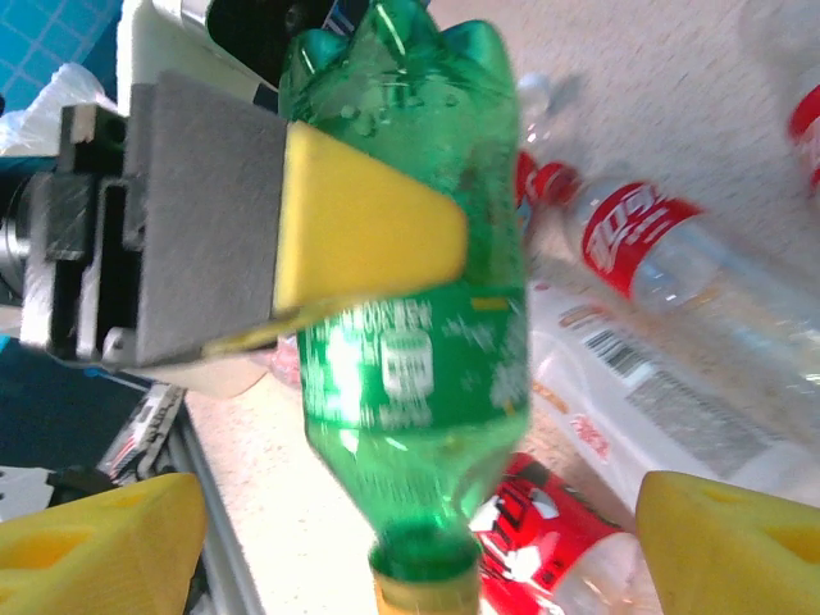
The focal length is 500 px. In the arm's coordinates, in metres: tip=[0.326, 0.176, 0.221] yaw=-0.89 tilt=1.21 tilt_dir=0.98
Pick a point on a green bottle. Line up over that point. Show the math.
Green bottle: pixel (414, 381)
Going straight down, the gripper lands at: (705, 606)
Gap right in the image ≈ 0.003 m
Gap up in the image ≈ 0.022 m
Image right, in the arm's axes = (cos(yaw), sin(yaw)) = (cos(-0.89), sin(-0.89)) = (0.629, -0.777)
Image up, in the arm's axes = (-sin(yaw), cos(yaw)) = (0.777, 0.629)
Move = gap right × image right + gap up × image up = 0.003 × (0.629, -0.777) + 0.022 × (0.777, 0.629) = (0.019, 0.012) m
Target = tip + move = (0.326, 0.176) + (0.019, 0.012) = (0.345, 0.188) m
Distance to move = √(0.019² + 0.012²) = 0.022 m
Lined up to begin with (within 0.02 m)? 0.022 ≥ 0.02, so no
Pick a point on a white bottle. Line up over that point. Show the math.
White bottle: pixel (636, 415)
Going straight down, the gripper lands at: (705, 606)
Gap right in the image ≈ 0.009 m (measured in the arm's xy plane; from this camera angle, the point appears left of the landing spot)
Gap up in the image ≈ 0.066 m
Image right, in the arm's axes = (cos(yaw), sin(yaw)) = (cos(-0.89), sin(-0.89)) = (0.629, -0.777)
Image up, in the arm's axes = (-sin(yaw), cos(yaw)) = (0.777, 0.629)
Move = gap right × image right + gap up × image up = 0.009 × (0.629, -0.777) + 0.066 × (0.777, 0.629) = (0.057, 0.035) m
Target = tip + move = (0.326, 0.176) + (0.057, 0.035) = (0.383, 0.211) m
Distance to move = √(0.057² + 0.035²) = 0.067 m
Lined up to begin with (within 0.02 m)? 0.067 ≥ 0.02, so no
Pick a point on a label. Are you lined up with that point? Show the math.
Label: pixel (636, 214)
Going straight down, the gripper lands at: (705, 606)
Gap right in the image ≈ 0.039 m (measured in the arm's xy plane; from this camera angle, the point appears left of the landing spot)
Gap up in the image ≈ 0.173 m
Image right, in the arm's axes = (cos(yaw), sin(yaw)) = (cos(-0.89), sin(-0.89)) = (0.629, -0.777)
Image up, in the arm's axes = (-sin(yaw), cos(yaw)) = (0.777, 0.629)
Move = gap right × image right + gap up × image up = 0.039 × (0.629, -0.777) + 0.173 × (0.777, 0.629) = (0.159, 0.079) m
Target = tip + move = (0.326, 0.176) + (0.159, 0.079) = (0.485, 0.255) m
Distance to move = √(0.159² + 0.079²) = 0.178 m
Lined up (within 0.02 m)? 0.178 ≥ 0.02, so no
